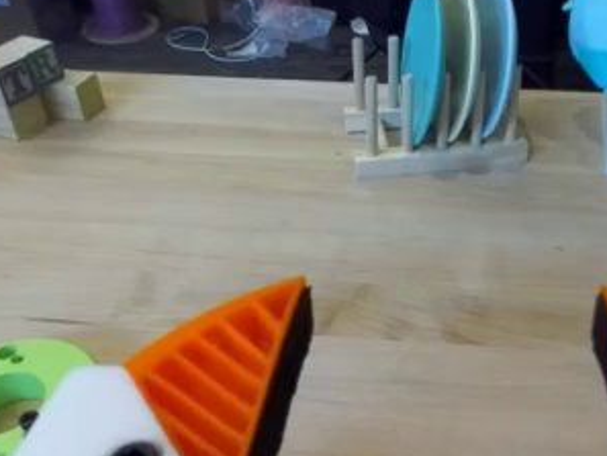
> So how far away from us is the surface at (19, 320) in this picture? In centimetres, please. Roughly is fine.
46 centimetres
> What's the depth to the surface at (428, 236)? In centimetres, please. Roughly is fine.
48 centimetres
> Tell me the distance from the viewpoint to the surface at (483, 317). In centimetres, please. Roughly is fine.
42 centimetres
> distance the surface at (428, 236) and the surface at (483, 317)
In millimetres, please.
84 millimetres
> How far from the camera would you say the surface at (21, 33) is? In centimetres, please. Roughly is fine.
325 centimetres
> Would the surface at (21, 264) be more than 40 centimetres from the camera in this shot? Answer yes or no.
yes
